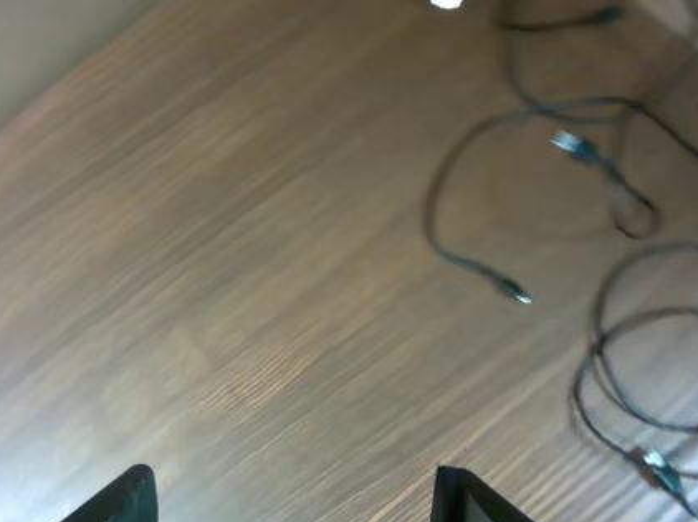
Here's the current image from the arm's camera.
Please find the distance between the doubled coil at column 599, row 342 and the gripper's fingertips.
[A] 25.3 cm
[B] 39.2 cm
B
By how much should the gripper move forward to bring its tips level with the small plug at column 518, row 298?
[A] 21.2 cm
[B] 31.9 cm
B
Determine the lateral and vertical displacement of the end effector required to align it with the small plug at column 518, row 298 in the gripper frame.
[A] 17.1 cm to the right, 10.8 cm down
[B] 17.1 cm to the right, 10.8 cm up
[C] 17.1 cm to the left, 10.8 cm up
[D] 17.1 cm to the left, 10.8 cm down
A
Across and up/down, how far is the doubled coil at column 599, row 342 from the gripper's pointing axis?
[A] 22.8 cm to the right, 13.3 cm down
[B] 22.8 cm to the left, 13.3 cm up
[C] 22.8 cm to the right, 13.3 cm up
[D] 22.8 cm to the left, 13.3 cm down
A
